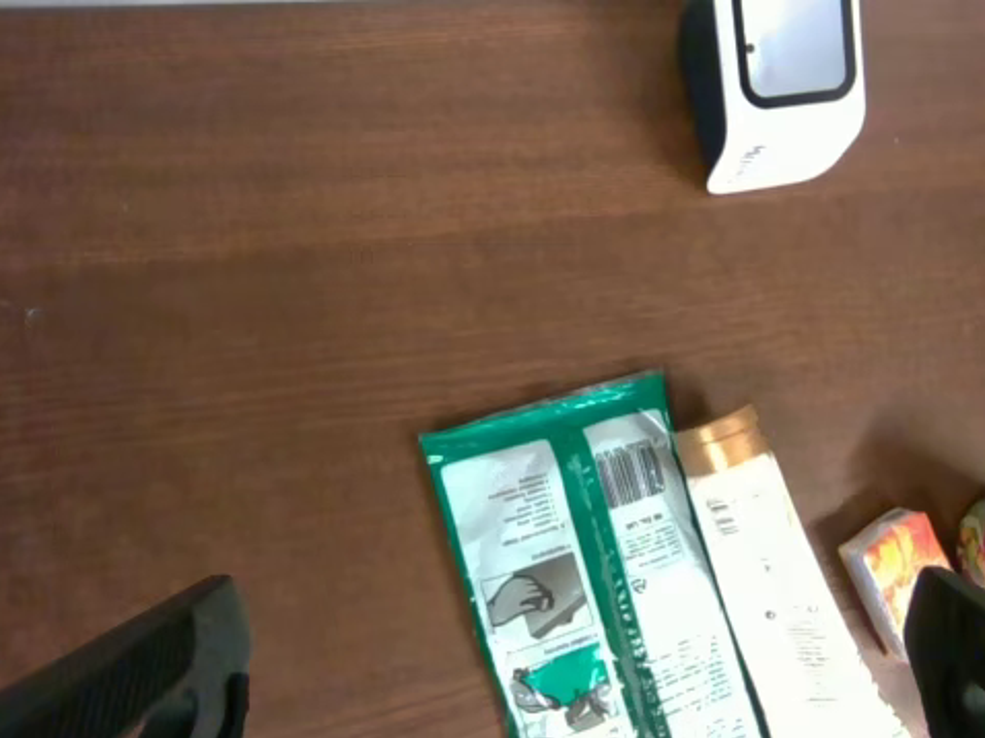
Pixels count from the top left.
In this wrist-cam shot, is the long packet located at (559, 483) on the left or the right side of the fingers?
Left.
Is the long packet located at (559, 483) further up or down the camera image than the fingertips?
Up.
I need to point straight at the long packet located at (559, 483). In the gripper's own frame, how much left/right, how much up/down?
0.01 metres left, 0.14 metres down.
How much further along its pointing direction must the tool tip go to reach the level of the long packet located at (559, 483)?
0.23 metres.
